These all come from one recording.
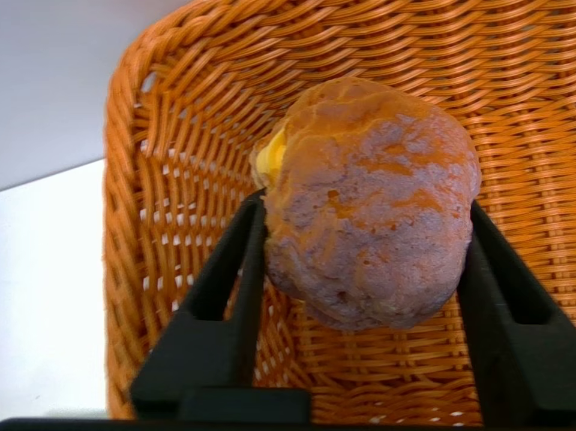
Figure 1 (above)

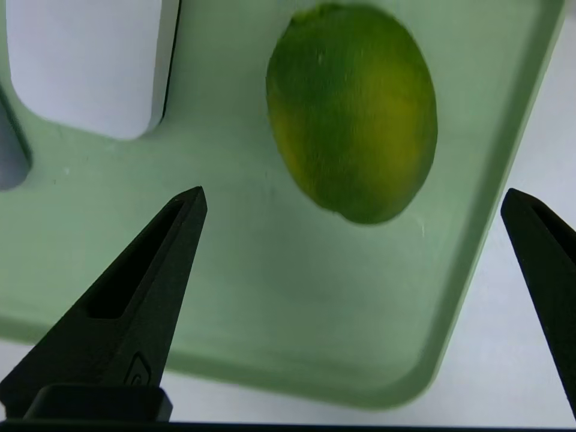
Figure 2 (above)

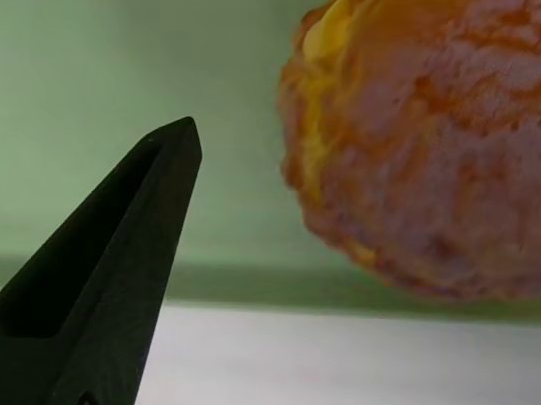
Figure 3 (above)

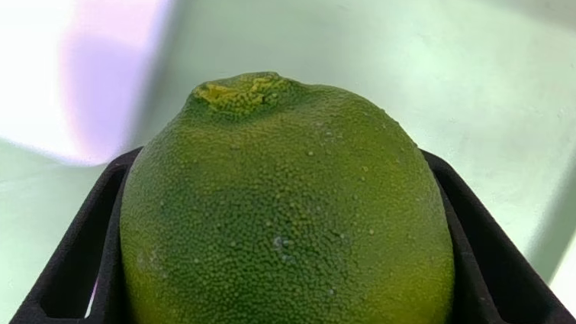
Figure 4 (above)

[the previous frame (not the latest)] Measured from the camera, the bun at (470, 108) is 0.102 meters away.
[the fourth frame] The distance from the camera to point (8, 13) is 0.154 meters.
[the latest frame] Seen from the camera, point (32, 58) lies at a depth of 0.157 meters.
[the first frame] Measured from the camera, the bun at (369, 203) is 0.093 meters away.
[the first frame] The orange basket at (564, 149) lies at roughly 0.168 meters from the camera.
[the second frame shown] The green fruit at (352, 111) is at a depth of 0.129 meters.
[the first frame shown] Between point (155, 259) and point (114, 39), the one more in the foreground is point (155, 259).
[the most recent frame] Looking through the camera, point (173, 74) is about 0.189 meters away.
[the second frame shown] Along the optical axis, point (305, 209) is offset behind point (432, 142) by 0.060 meters.
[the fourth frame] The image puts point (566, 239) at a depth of 0.203 meters.
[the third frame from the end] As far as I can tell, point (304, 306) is 0.221 meters from the camera.
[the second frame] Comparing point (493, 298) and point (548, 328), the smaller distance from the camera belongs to point (548, 328).
